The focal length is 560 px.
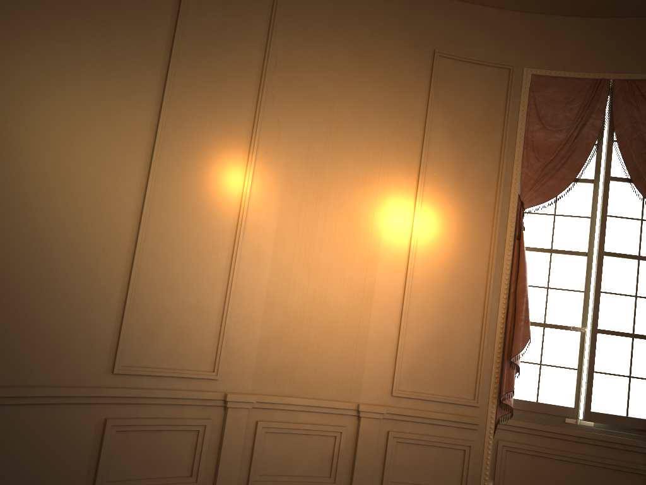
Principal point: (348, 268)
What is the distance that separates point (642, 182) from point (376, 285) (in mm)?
2248

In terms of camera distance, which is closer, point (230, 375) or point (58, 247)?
point (58, 247)

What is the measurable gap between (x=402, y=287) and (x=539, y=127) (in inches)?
68.6

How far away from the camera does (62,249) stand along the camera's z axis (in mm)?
3082

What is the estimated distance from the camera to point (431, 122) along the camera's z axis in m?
4.55

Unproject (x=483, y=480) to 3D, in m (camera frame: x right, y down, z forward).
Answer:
(1.03, 1.62, 4.28)

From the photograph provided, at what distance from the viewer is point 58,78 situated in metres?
3.02

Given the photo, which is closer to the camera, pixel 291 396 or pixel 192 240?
pixel 192 240

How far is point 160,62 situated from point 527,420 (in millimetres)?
3767

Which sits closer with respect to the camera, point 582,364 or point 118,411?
point 118,411

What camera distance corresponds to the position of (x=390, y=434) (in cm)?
422

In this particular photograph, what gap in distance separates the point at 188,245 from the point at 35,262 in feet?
3.06

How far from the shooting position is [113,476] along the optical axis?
3339 millimetres

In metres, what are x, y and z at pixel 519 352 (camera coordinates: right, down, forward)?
(1.29, 0.63, 4.22)

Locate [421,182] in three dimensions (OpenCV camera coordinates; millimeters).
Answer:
(582, -682, 4466)

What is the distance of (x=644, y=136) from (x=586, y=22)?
43.0 inches

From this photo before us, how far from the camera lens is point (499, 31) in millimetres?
4702

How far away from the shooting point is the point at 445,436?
4.31m

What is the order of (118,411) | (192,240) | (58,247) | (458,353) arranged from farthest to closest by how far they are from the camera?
(458,353)
(192,240)
(118,411)
(58,247)

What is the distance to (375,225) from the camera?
4.35m

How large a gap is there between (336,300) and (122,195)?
167 cm

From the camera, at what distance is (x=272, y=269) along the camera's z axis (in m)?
4.00

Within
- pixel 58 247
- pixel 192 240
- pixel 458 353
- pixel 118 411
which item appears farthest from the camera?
pixel 458 353
